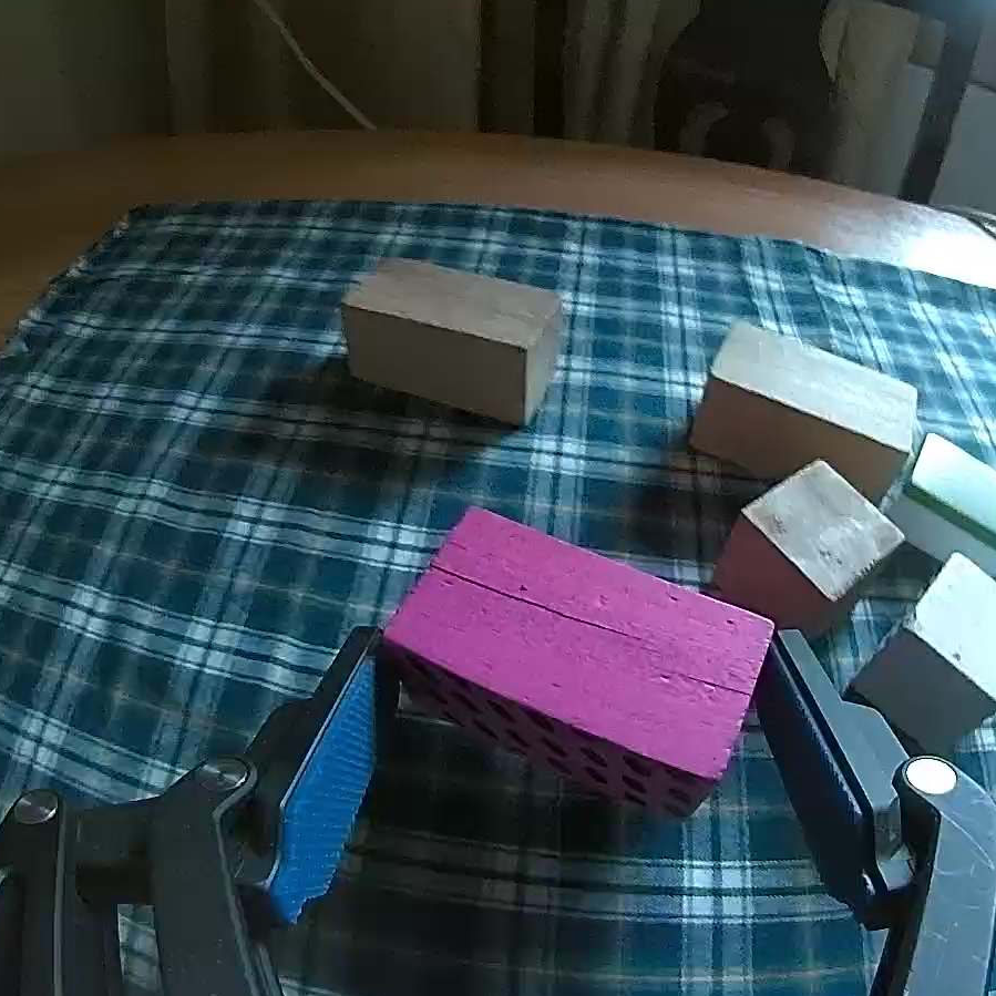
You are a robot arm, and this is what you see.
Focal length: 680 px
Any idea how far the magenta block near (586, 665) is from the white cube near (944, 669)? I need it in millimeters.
Approximately 80 millimeters.

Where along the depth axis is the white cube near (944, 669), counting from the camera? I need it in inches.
Approximately 5 inches.

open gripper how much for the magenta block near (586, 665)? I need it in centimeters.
Approximately 4 centimeters.

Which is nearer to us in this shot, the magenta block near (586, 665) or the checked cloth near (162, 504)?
The magenta block.

